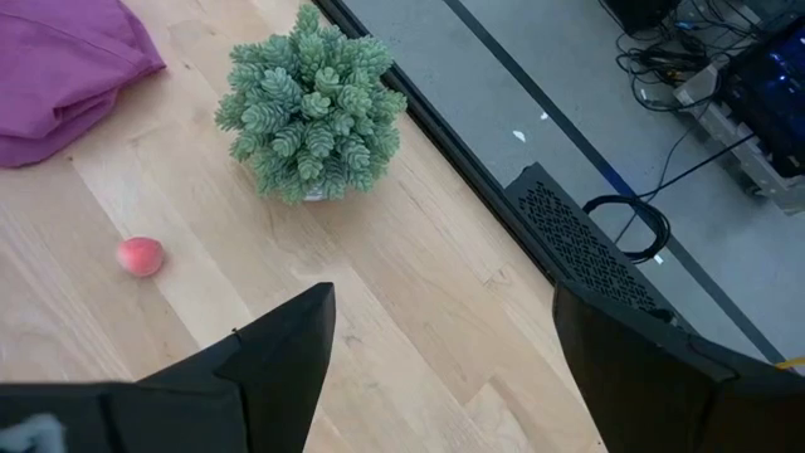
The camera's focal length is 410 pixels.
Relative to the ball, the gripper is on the right.
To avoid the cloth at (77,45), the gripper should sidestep right.
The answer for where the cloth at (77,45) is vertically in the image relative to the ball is up.
